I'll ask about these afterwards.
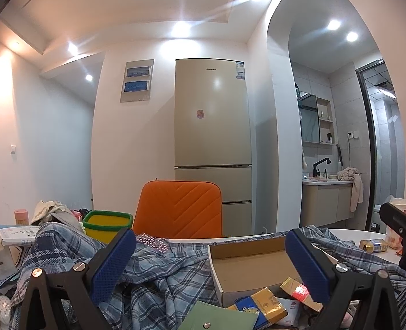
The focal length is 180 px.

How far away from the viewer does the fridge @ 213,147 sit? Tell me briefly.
Looks like 116.6 cm.
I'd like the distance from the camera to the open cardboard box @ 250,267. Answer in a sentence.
The depth is 33.2 cm.
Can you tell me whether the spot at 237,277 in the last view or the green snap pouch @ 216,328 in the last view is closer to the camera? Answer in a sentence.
Pretty sure it's the green snap pouch @ 216,328 in the last view.
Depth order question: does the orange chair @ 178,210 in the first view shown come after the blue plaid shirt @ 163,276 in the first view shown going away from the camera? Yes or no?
Yes
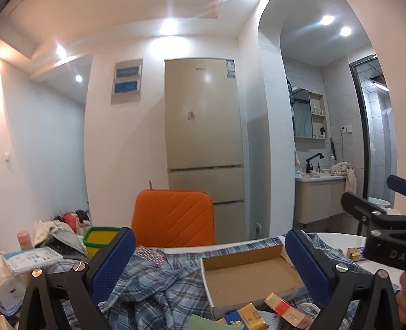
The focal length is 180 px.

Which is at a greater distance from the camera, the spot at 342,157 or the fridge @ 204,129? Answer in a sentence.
The spot at 342,157 lies farther out.
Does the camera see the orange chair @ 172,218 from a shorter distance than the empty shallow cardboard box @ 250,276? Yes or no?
No
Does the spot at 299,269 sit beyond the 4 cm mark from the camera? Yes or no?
Yes
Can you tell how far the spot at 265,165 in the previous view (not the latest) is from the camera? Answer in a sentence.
I'd estimate 152.2 cm.
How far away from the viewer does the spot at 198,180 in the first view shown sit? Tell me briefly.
Roughly 115.4 cm from the viewpoint.
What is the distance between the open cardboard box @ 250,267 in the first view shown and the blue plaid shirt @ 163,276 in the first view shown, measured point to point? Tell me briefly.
About 18.8 cm, straight-line.
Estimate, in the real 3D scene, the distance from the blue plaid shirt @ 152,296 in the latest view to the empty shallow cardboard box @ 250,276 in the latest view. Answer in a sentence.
It's about 23.7 cm.
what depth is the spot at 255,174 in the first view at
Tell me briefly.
Somewhere near 173.1 cm.
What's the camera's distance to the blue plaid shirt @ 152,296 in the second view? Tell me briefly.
Somewhere near 27.4 cm.
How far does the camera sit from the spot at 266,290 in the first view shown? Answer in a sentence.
The spot at 266,290 in the first view shown sits about 19.0 cm away.
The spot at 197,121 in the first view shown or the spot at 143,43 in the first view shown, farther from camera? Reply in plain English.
The spot at 143,43 in the first view shown, by depth.
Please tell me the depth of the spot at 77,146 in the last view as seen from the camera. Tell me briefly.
Roughly 279.8 cm from the viewpoint.
